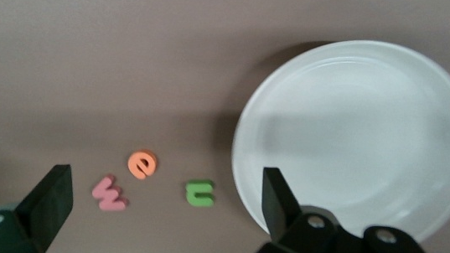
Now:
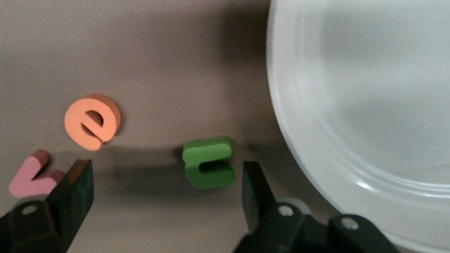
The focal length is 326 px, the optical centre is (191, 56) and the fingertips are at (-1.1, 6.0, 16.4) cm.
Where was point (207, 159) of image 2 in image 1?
[198, 191]
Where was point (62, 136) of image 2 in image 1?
[125, 169]
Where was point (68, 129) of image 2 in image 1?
[129, 166]
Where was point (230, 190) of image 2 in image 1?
[209, 208]
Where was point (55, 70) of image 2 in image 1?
[126, 135]
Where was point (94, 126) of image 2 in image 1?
[143, 167]
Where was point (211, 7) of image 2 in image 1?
[213, 112]
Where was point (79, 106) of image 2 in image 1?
[137, 155]
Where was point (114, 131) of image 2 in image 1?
[153, 171]
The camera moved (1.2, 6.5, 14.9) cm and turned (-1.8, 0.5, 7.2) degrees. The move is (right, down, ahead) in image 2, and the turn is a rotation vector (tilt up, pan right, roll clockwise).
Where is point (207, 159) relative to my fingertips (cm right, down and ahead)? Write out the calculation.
In image 1: (198, 191)
Lens distortion: small, but the shift is too small to rely on once the turn is undone
Depth by eye ≈ 15.6 cm
Right of the camera = (x - centre x) * depth / focal length = (207 - 191) * 15.6 / 326 = 0.8 cm
Down from the camera = (y - centre y) * depth / focal length = (159 - 56) * 15.6 / 326 = 4.9 cm
From the fingertips = (right, down, depth) - fingertips = (0.8, 4.9, 15.6) - (-1.1, 6.0, 16.4) = (1.9, -1.1, -0.8) cm
Between the fingers? maybe
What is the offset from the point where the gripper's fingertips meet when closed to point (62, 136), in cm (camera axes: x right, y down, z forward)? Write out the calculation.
In image 1: (125, 169)
Lens distortion: small
Without the rotation = (125, 169) rotated by (1.8, -0.5, -7.2) degrees = (137, 165)
Shift in x = 137 - 62 = 75 px
Pixels from centre = 137 - 191 = -54 px
Depth = (focal length * move right - pixels from centre * move ahead) / shift = (326 * 1.2 - (-54) * 14.9) / 75 = (391.2 - (-804.6)) / 75 = 1195.8 / 75 = 15.9 cm
Right of the camera = (x - centre x) * depth / focal length = (62 - 191) * 15.9 / 326 = -6.3 cm
Down from the camera = (y - centre y) * depth / focal length = (136 - 56) * 15.9 / 326 = 3.9 cm
From the fingertips = (right, down, depth) - fingertips = (-6.3, 3.9, 15.9) - (-1.1, 6.0, 16.4) = (-5.2, -2.1, -0.5) cm
Between the fingers? no
